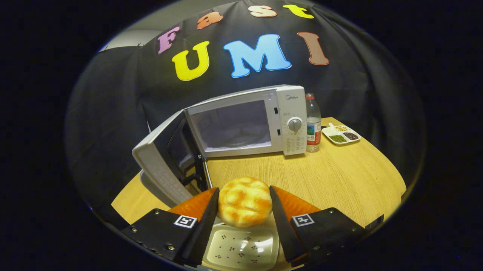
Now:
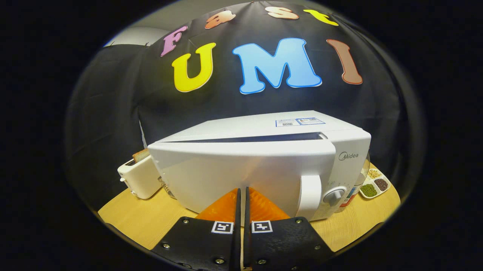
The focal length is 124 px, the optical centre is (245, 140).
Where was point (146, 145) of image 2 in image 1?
[151, 131]
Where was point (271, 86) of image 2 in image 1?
[254, 71]
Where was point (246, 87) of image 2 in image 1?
[236, 73]
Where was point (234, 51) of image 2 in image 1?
[225, 47]
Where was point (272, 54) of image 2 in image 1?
[254, 48]
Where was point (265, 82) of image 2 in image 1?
[250, 68]
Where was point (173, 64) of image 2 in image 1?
[172, 59]
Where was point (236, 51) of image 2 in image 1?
[226, 47]
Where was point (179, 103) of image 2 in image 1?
[183, 90]
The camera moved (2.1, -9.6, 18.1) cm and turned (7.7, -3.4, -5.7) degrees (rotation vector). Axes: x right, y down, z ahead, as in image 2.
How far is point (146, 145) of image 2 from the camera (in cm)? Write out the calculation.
Same point in image 1: (151, 131)
Lens distortion: too large to triangulate
Depth by eye ≈ 74.6 cm
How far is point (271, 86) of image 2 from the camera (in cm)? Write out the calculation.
Same point in image 1: (254, 71)
Lens distortion: too large to triangulate
Depth by eye ≈ 45.1 cm
